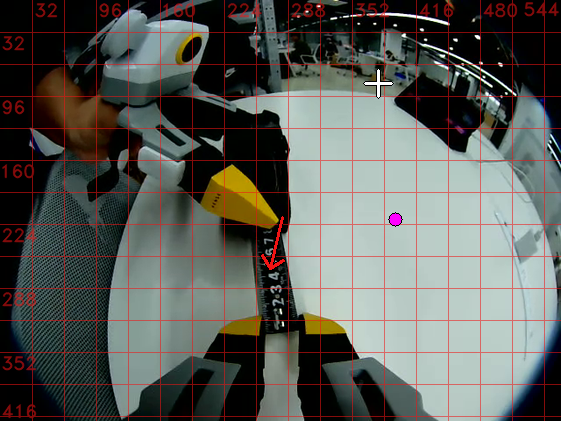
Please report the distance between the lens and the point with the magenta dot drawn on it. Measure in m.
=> 0.168
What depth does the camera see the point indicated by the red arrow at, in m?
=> 0.124
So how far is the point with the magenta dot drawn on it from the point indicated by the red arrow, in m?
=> 0.137
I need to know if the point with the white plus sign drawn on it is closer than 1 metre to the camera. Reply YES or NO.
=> NO.
